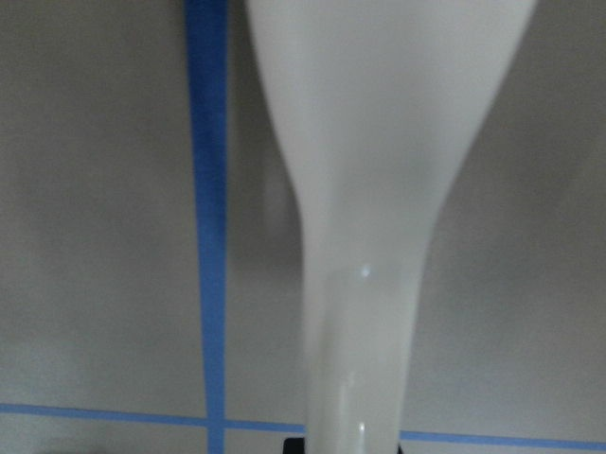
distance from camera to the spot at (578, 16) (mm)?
Roughly 105mm
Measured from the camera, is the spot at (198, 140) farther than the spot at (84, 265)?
No
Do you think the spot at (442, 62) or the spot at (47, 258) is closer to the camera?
The spot at (442, 62)
